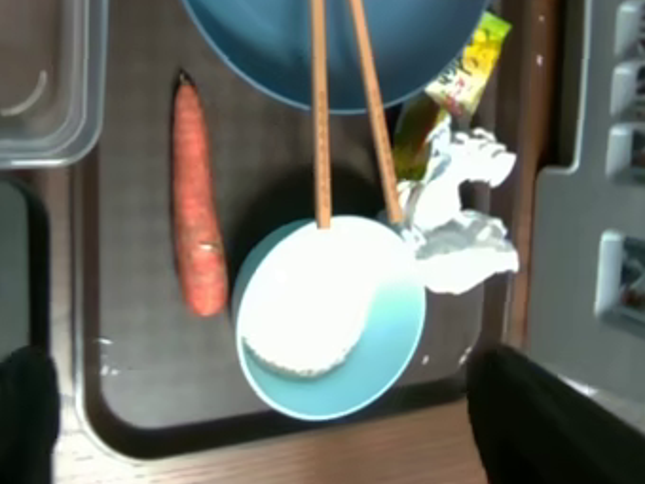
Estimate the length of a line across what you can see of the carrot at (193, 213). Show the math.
True span ≈ 12.7 cm
Edge pixels: (176, 92), (208, 316)
Apparent span = sqrt((208 - 176)^2 + (316 - 92)^2) = 226 px
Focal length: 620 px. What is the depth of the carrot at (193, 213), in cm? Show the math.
Distance = focal length * true span / apparent span = 620 * 12.7 / 226 = 34.8 cm
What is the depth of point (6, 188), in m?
0.327
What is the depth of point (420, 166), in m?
0.355
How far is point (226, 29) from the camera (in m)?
0.348
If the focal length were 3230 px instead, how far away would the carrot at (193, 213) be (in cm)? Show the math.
Distance = focal length * true span / apparent span = 3230 * 12.7 / 226 = 181.5 cm
